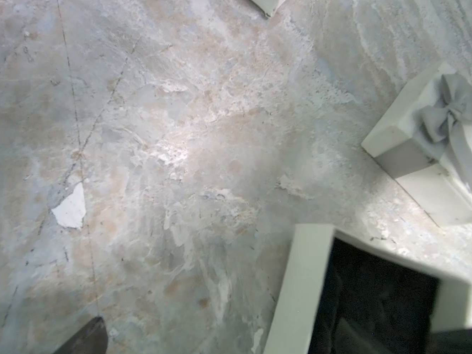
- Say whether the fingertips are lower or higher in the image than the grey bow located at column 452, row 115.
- lower
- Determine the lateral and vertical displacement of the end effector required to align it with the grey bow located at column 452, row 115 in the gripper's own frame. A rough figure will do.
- right: 140 millimeters and up: 60 millimeters
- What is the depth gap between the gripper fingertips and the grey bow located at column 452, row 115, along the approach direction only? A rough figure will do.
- 86 millimeters
